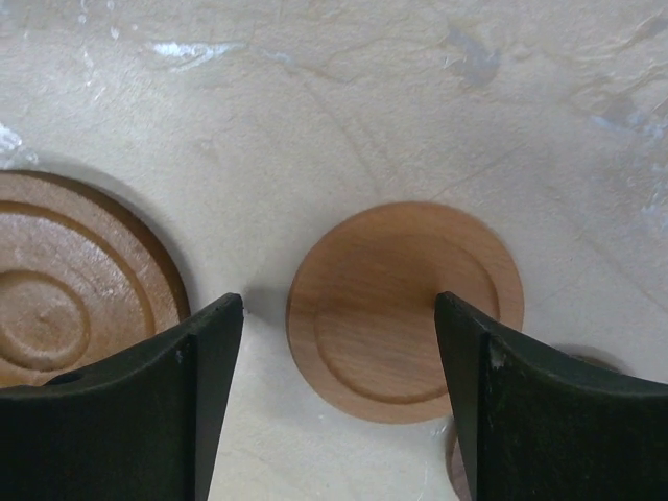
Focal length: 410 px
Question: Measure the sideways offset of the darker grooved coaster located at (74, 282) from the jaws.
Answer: Left 9.4 cm.

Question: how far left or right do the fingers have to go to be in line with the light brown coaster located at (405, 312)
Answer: Right 2.6 cm.

